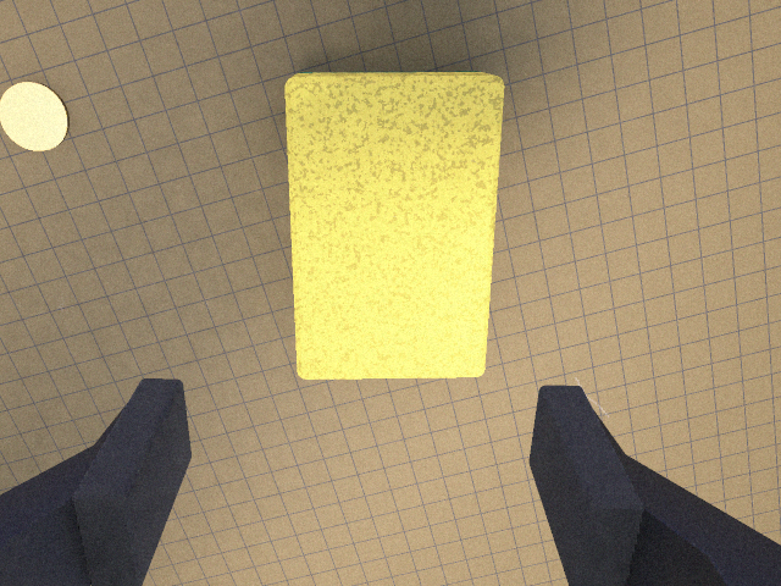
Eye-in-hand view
Input: how much do we shift the wrist sideways to center the fingers on the coin
(Unit: centimetres) Round it.
Output: 12 left
Input: Compute the distance between the fingertips and the sponge. (Unit: centimetres) Round it. Leave out the unit.
Output: 11
